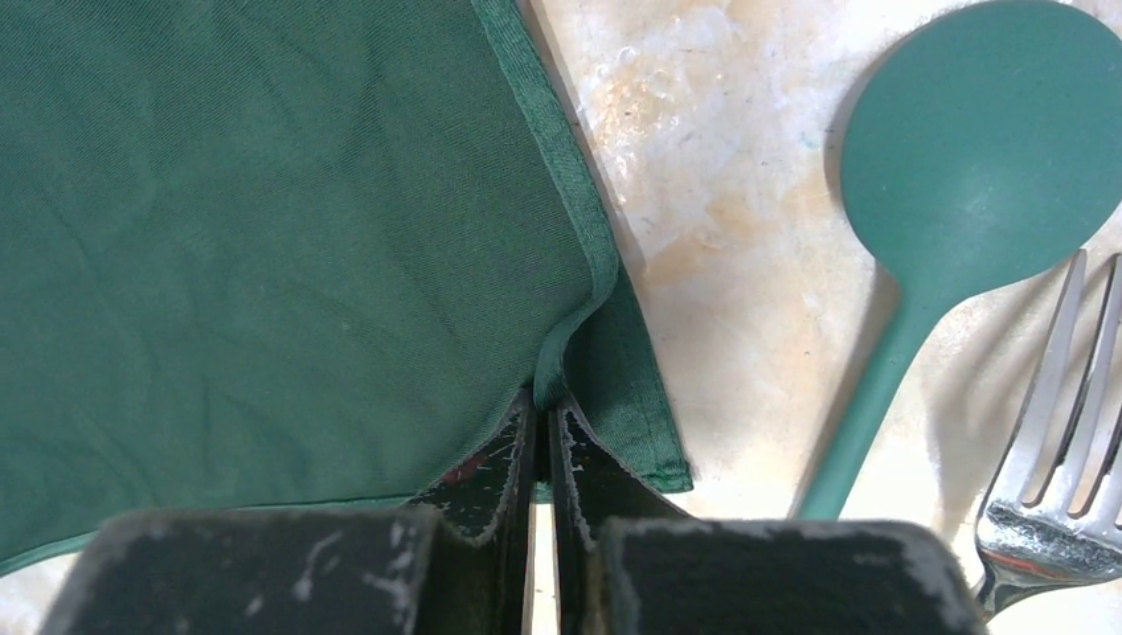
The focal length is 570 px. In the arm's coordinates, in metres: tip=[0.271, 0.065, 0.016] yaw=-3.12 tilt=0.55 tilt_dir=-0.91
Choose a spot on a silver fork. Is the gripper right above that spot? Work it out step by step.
Silver fork: at (1049, 549)
Going straight down, the gripper lands at: (551, 392)
Error right in the picture ≈ 0.106 m
Error up in the picture ≈ 0.000 m
Picture right, in the arm's axes = (cos(yaw), sin(yaw)) = (cos(-3.12), sin(-3.12)) = (-1.000, -0.022)
Picture up, in the arm's axes = (-sin(yaw), cos(yaw)) = (0.022, -1.000)
Move = error right × picture right + error up × picture up = 0.106 × (-1.000, -0.022) + 0.000 × (0.022, -1.000) = (-0.106, -0.002) m
Goal = tip + move = (0.271, 0.065) + (-0.106, -0.002) = (0.165, 0.063) m
Length of the move = √((-0.106)² + (-0.002)²) = 0.106 m
Lined up (within 0.02 m)? 0.106 ≥ 0.02, so no
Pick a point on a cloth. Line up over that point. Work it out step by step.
Cloth: at (310, 258)
Going straight down, the gripper lands at: (551, 392)
Error right in the picture ≈ -0.071 m
Error up in the picture ≈ 0.030 m
Picture right, in the arm's axes = (cos(yaw), sin(yaw)) = (cos(-3.12), sin(-3.12)) = (-1.000, -0.022)
Picture up, in the arm's axes = (-sin(yaw), cos(yaw)) = (0.022, -1.000)
Move = error right × picture right + error up × picture up = -0.071 × (-1.000, -0.022) + 0.030 × (0.022, -1.000) = (0.072, -0.028) m
Goal = tip + move = (0.271, 0.065) + (0.072, -0.028) = (0.343, 0.037) m
Length of the move = √(0.072² + (-0.028)²) = 0.077 m
Already lined up (within 0.02 m)? 0.077 ≥ 0.02, so no
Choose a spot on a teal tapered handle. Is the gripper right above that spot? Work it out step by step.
Teal tapered handle: at (909, 327)
Going straight down, the gripper lands at: (551, 392)
Error right in the picture ≈ 0.075 m
Error up in the picture ≈ 0.036 m
Picture right, in the arm's axes = (cos(yaw), sin(yaw)) = (cos(-3.12), sin(-3.12)) = (-1.000, -0.022)
Picture up, in the arm's axes = (-sin(yaw), cos(yaw)) = (0.022, -1.000)
Move = error right × picture right + error up × picture up = 0.075 × (-1.000, -0.022) + 0.036 × (0.022, -1.000) = (-0.074, -0.038) m
Goal = tip + move = (0.271, 0.065) + (-0.074, -0.038) = (0.197, 0.027) m
Length of the move = √((-0.074)² + (-0.038)²) = 0.083 m
Lined up (within 0.02 m)? 0.083 ≥ 0.02, so no
